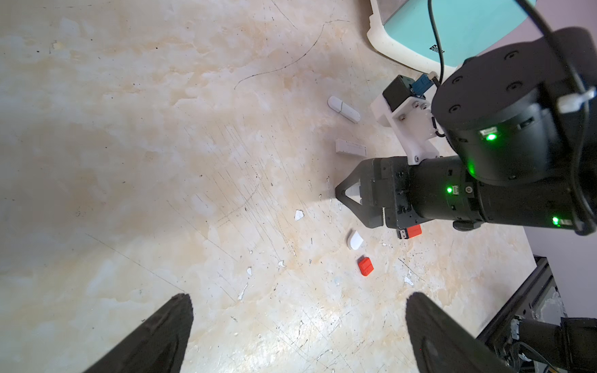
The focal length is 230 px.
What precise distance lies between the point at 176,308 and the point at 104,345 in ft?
0.440

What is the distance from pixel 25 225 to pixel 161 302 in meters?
0.106

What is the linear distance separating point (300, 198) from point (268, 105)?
116 mm

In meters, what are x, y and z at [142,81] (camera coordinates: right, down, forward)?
(-0.150, -0.095, 0.214)

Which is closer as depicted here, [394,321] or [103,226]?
[103,226]

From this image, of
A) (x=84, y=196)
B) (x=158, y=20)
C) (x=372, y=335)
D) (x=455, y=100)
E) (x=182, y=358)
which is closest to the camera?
(x=182, y=358)

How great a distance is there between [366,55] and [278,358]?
449 millimetres

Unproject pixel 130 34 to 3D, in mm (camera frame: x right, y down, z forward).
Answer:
(-164, -139, 216)

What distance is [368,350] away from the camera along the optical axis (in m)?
0.285

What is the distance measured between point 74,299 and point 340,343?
0.821ft

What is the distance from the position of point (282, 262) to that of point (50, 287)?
182mm

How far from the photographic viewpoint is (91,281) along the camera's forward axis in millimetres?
171

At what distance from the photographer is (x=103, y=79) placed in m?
0.198

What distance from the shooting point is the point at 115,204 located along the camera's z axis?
187 mm

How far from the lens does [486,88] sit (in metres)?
0.139

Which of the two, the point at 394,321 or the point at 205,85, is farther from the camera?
the point at 394,321

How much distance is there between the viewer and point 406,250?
0.359 meters

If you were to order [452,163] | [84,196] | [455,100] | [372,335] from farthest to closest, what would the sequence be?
[372,335] → [452,163] → [84,196] → [455,100]

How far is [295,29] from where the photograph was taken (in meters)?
0.333

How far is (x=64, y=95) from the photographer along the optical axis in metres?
0.182

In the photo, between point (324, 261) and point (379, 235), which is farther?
point (379, 235)

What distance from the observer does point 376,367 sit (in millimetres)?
286

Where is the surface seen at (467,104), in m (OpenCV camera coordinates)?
(0.105, -0.047, 0.141)
